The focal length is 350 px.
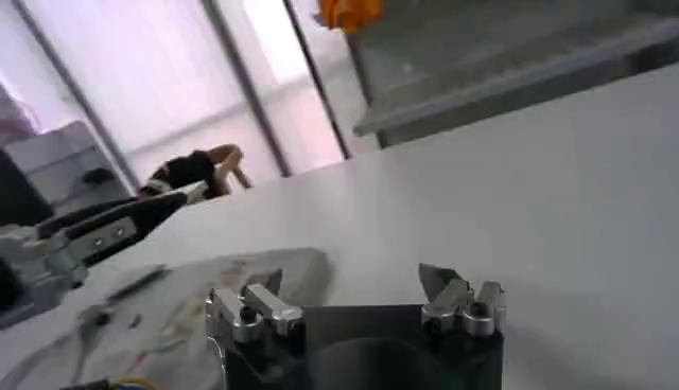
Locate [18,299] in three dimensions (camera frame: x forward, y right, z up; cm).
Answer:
(16.9, -15.8, -4.7)

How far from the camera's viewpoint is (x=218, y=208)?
2.290ft

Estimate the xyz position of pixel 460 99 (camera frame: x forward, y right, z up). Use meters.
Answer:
(1.041, 0.348, 0.305)

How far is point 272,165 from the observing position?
6.980 feet

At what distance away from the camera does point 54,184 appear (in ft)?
7.51

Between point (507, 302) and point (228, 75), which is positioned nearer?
point (507, 302)

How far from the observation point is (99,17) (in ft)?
6.55

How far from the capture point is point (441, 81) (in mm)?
1256

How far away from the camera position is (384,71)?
1437 millimetres

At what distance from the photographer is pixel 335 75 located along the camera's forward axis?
1.58 metres

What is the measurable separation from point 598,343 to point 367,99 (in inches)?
56.05

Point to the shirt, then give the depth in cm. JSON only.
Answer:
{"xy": [189, 301], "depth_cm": 38.7}

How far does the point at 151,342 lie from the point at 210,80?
1.92 m

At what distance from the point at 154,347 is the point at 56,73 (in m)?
2.76

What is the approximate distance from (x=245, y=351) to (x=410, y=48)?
1.44 m

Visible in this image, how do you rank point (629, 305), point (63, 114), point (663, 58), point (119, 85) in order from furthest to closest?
point (63, 114) → point (119, 85) → point (663, 58) → point (629, 305)

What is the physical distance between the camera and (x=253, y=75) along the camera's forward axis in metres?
1.88

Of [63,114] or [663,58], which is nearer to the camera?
[663,58]
